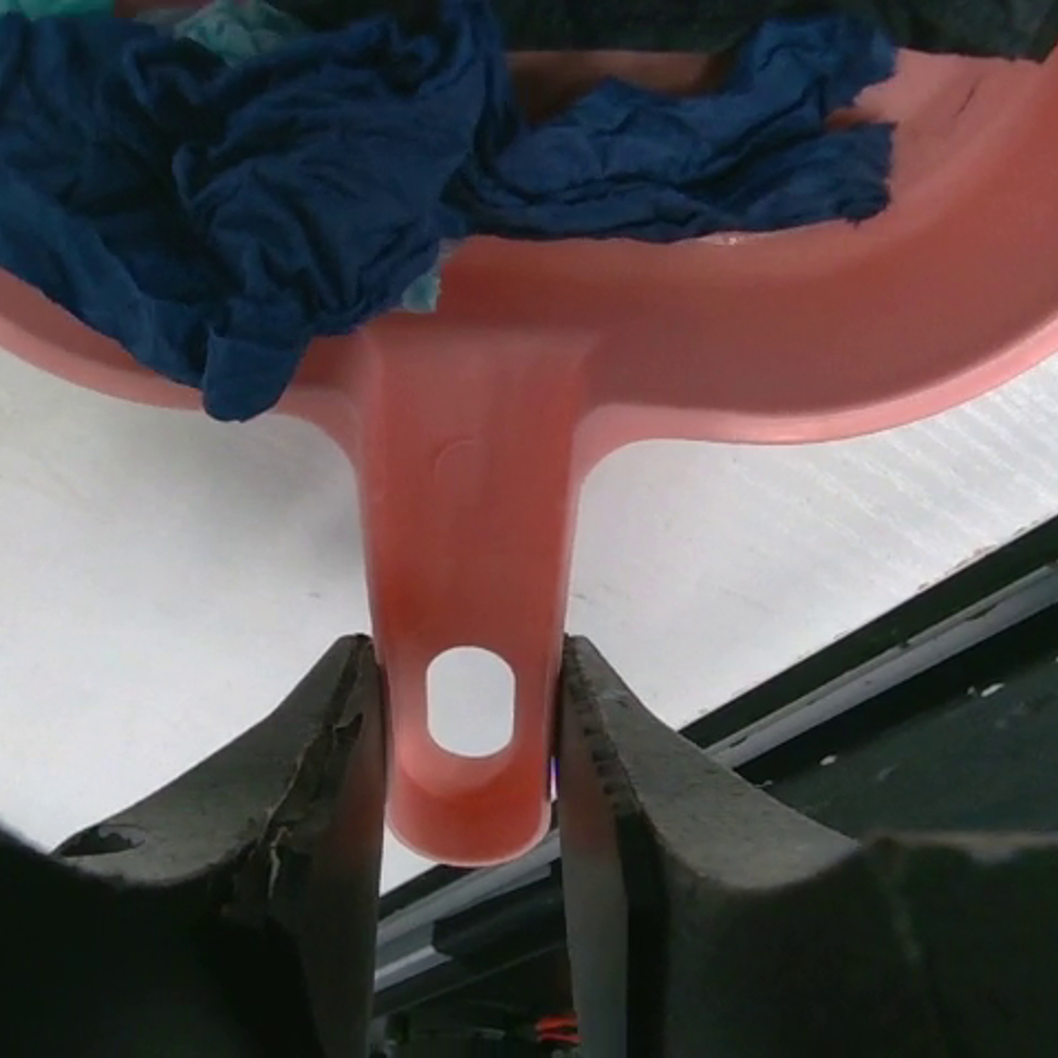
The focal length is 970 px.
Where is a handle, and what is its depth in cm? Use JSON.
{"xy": [474, 395], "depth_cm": 11.4}
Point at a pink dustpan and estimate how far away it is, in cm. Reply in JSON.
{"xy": [818, 331], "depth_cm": 11.5}
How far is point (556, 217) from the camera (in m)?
0.111
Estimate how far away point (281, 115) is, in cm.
9.2
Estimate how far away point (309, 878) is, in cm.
7.2
